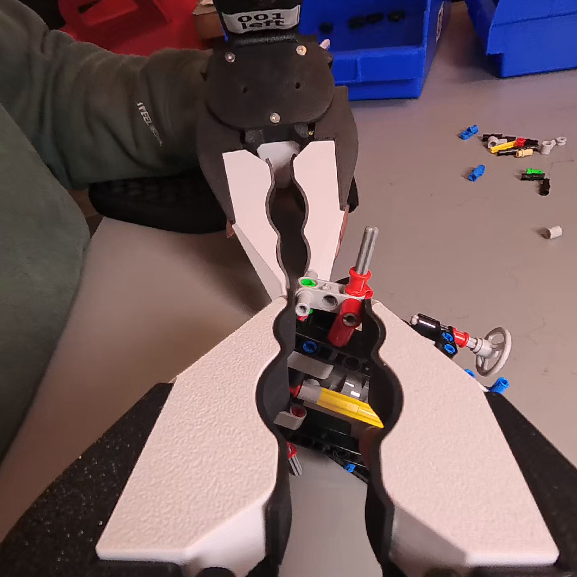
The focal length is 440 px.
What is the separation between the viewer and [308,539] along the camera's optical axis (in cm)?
18.3

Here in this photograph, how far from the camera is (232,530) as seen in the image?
64mm

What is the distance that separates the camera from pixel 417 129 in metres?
0.428

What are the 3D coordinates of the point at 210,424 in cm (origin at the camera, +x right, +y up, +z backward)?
(-1.4, -2.7, -8.4)

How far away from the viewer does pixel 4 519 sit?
0.229 meters

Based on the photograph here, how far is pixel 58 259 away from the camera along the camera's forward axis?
13.92 inches

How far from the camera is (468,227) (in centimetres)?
31.1

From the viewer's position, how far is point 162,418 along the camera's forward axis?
0.086 m

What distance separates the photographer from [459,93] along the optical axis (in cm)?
46.5

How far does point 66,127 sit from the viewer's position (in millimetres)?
422

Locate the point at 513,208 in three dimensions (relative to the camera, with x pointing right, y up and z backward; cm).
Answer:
(16.8, 5.7, -31.5)
